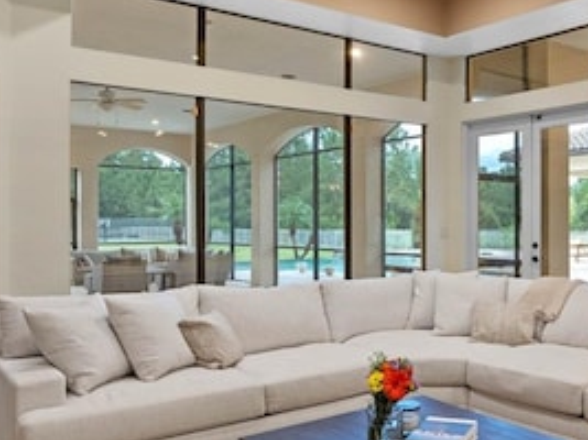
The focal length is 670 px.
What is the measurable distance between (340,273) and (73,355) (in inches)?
145

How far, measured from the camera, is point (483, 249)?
7.12 meters

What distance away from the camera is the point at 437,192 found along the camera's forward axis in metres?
7.26

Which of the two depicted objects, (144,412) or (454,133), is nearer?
(144,412)

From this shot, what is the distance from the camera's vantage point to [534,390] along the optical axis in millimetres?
3697

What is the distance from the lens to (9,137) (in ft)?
17.5

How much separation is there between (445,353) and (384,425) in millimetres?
1588

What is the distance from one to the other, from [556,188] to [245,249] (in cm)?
315

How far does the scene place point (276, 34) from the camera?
652cm

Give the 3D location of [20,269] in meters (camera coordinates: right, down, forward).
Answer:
(-1.85, 0.35, 5.39)

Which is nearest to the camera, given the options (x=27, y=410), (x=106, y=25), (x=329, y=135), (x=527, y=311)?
(x=27, y=410)

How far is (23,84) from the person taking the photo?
535cm

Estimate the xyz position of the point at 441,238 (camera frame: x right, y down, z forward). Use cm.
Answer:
(164, 21, 727)

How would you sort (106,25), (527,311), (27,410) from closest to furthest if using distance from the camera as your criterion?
(27,410) < (527,311) < (106,25)

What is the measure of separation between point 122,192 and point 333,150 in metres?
2.09

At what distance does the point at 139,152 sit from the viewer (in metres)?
6.04

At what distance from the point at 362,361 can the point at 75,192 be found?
2.75m

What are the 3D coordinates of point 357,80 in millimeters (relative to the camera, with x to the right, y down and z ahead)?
(678, -1431, 6902)

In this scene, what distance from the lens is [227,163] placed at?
642 cm

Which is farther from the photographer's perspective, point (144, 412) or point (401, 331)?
point (401, 331)

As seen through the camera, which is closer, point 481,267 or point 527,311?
point 527,311

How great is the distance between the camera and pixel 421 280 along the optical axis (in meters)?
5.35

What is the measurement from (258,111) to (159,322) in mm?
2924
